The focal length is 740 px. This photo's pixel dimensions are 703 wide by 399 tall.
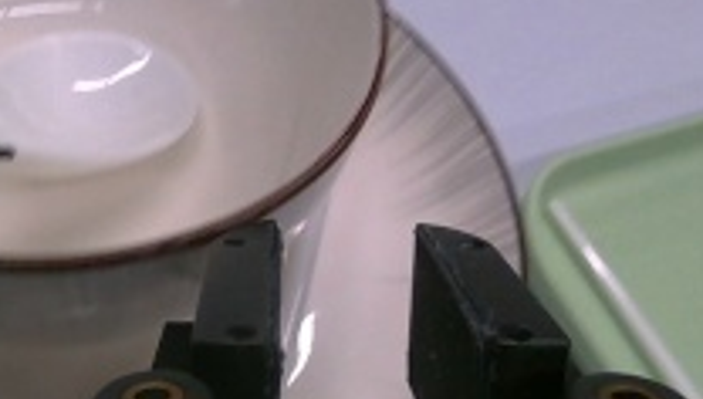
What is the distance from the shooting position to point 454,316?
0.267 feet

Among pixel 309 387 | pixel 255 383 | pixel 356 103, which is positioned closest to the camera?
pixel 255 383

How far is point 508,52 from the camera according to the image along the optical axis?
25.8 cm

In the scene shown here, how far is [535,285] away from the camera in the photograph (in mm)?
202

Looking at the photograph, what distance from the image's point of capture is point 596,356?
189 mm

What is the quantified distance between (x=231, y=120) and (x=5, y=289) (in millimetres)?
86

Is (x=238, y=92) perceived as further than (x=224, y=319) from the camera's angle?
Yes

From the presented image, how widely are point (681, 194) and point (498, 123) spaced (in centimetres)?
5.9

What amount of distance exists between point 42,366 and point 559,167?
0.148m

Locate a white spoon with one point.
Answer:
(65, 99)

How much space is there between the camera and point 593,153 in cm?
22.3

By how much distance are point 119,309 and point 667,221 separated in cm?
17.4

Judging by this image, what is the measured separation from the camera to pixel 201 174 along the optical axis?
172 millimetres

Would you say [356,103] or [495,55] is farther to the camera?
[495,55]

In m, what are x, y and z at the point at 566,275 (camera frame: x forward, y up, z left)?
(0.205, -0.021, -0.058)

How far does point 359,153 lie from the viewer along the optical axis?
0.656ft

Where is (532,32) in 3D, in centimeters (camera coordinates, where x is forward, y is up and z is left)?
(26.8, 5.7, -6.1)

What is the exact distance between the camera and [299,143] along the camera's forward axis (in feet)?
0.508
